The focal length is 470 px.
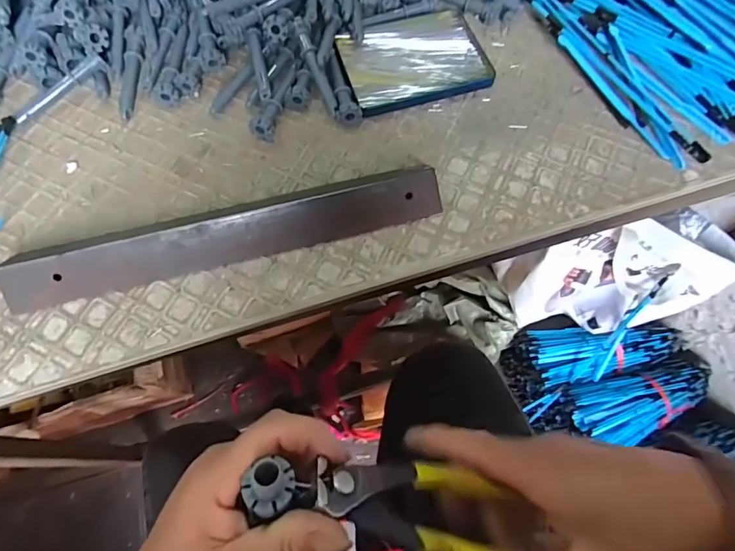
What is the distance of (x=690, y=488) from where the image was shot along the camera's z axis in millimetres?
234

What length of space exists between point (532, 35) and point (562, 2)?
40 millimetres

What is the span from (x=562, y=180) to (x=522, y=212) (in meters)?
0.047

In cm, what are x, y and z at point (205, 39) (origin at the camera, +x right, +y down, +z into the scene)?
(-14.4, -21.0, 39.8)

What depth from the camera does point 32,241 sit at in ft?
1.144

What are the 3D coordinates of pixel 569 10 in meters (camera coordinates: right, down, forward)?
(0.190, -0.250, 0.423)

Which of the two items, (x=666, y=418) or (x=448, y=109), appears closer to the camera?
(x=448, y=109)

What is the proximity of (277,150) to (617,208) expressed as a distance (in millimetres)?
278

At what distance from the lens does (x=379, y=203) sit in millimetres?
351

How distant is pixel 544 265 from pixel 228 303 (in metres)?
0.588

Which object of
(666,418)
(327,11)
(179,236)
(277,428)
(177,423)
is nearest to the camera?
(277,428)

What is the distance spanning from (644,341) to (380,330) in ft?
1.665

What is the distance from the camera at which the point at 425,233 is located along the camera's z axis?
1.173 feet

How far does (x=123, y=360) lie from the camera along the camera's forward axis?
1.057 feet

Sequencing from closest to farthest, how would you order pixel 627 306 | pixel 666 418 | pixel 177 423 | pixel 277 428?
pixel 277 428 < pixel 627 306 < pixel 666 418 < pixel 177 423

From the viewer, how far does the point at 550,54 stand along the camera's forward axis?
426 mm

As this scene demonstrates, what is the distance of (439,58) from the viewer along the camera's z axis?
0.418 metres

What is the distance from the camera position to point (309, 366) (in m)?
1.053

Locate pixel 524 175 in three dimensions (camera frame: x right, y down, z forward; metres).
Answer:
(0.128, -0.082, 0.378)

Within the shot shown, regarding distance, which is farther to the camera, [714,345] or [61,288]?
[714,345]

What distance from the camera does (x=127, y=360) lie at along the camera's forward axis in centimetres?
32.3

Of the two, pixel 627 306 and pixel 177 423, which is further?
pixel 177 423
